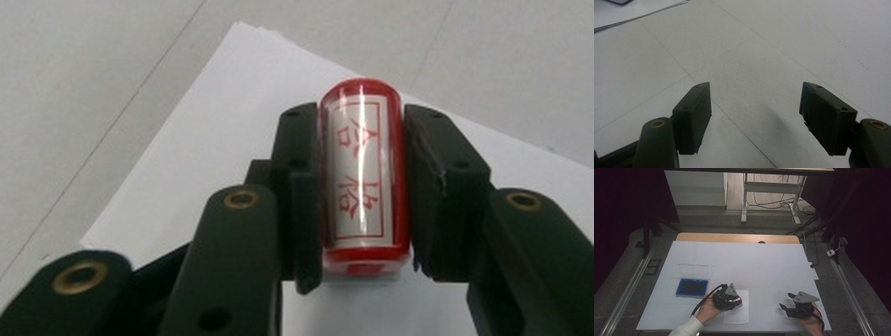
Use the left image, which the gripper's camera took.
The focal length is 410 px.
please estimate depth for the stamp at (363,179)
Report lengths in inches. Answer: Approximately 4.0 inches.
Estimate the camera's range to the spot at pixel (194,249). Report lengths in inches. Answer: I'd say 2.6 inches.
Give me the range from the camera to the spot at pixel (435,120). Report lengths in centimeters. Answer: Depth: 10.3 centimeters.
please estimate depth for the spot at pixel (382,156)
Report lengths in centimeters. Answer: 10.3 centimeters or so.
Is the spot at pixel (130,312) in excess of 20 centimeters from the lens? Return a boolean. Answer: false
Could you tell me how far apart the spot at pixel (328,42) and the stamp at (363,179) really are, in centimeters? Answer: About 8.3 centimeters apart.
